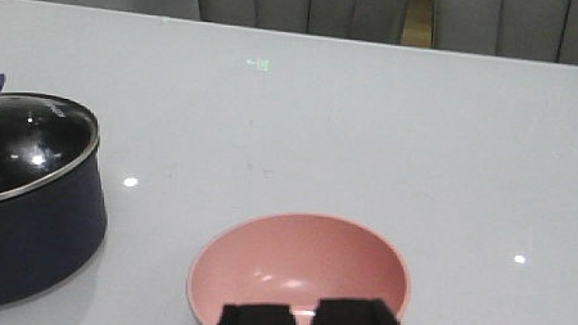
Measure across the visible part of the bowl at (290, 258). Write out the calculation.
True span ≈ 13.2 cm
Edges: (191, 268), (407, 287)
Span in the image = sqrt((407 - 191)^2 + (287 - 268)^2) = 217 px
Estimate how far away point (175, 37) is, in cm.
94.0
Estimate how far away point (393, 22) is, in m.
1.27
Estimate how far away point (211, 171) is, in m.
0.60
